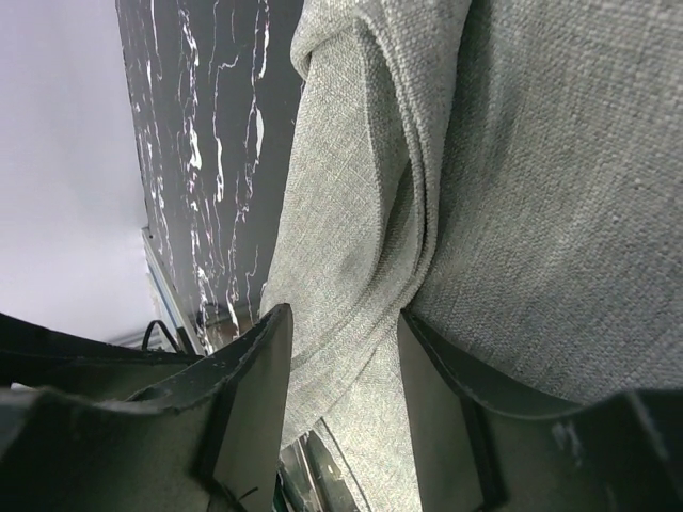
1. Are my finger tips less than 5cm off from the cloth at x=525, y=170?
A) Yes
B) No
B
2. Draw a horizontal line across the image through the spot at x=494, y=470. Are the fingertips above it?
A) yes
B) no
A
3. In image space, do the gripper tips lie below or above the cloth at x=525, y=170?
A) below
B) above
A
